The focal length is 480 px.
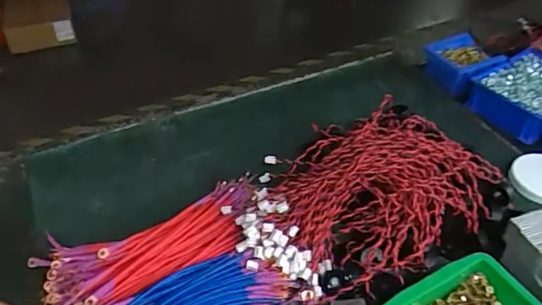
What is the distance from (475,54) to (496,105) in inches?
7.15

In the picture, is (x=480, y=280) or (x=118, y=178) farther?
(x=118, y=178)

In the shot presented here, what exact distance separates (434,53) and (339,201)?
1.778ft

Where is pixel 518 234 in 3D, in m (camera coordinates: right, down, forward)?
(0.316, 0.105, 0.618)

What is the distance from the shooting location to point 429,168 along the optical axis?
652 mm

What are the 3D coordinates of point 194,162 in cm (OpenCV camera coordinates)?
(-12.9, 1.7, 80.7)

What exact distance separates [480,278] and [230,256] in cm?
31.2

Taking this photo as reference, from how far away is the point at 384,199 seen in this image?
2.032ft

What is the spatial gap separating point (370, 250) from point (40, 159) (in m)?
0.557

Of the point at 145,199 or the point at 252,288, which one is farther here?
the point at 145,199

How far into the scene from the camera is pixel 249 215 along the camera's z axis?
2.095 ft

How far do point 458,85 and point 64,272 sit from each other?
0.763m

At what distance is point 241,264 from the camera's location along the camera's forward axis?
2.010ft

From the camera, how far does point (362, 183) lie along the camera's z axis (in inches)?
24.90

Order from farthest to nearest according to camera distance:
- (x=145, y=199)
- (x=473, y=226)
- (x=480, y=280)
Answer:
(x=145, y=199)
(x=473, y=226)
(x=480, y=280)

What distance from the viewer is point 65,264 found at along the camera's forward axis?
610mm

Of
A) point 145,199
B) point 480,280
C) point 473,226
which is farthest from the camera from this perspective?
point 145,199

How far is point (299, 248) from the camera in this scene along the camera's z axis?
61.3 centimetres

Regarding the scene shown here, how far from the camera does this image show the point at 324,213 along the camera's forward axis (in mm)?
619

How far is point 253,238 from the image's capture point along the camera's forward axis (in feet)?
2.048

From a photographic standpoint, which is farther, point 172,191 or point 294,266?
point 172,191

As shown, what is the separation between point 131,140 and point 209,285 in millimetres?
343

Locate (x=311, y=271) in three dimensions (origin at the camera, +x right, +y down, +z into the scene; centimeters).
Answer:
(5.1, 14.9, 61.1)
